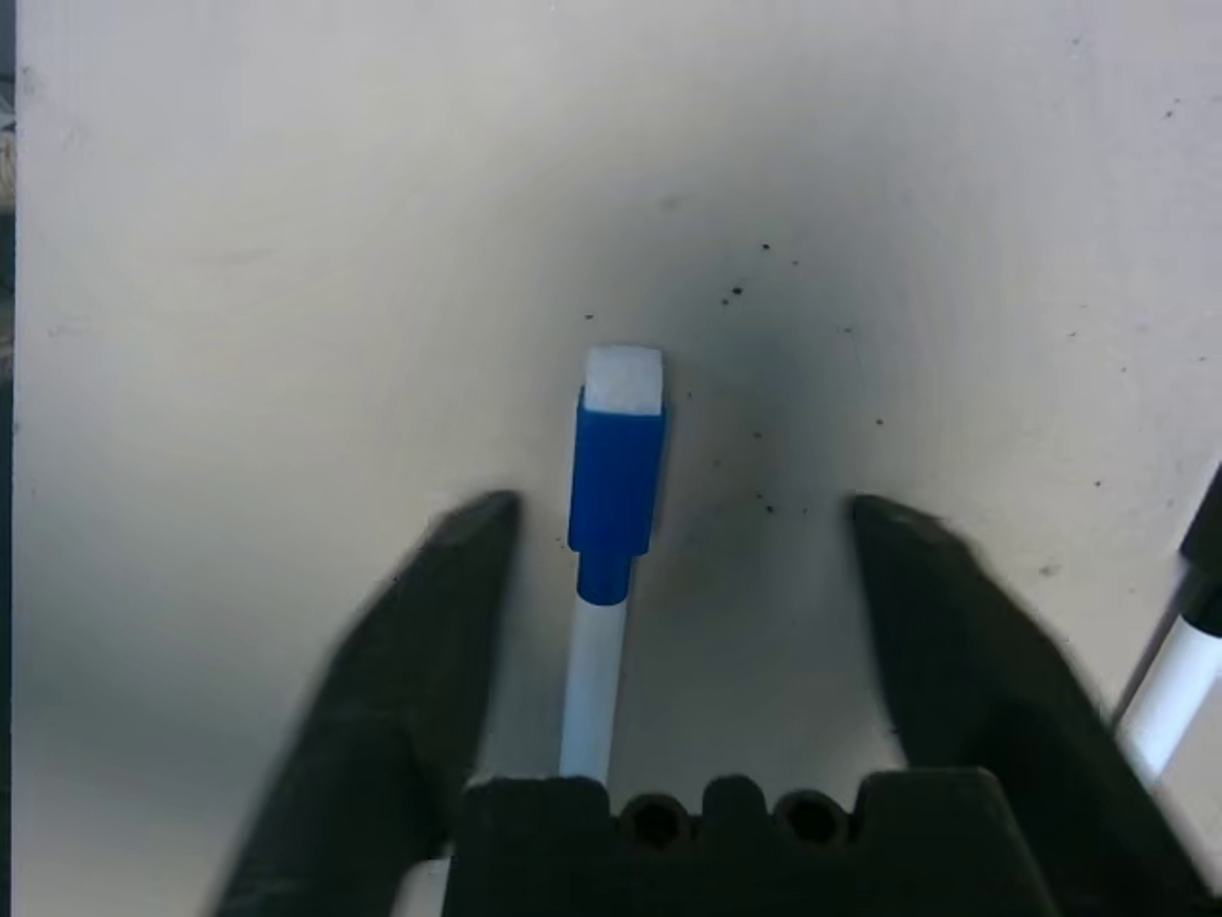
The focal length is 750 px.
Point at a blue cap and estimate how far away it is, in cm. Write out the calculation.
Pixel: (617, 463)
Edge pixels: (571, 494), (653, 503)
Apparent size = √((653 − 571)² + (503 − 494)²) = 82 px
Physical size ≈ 1.3 cm
Distance = focal length × physical size ÷ apparent size = 750 × 1.3 ÷ 82 = 11.9 cm
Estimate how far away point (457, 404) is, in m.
0.111
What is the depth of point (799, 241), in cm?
10.2
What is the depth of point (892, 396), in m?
0.112
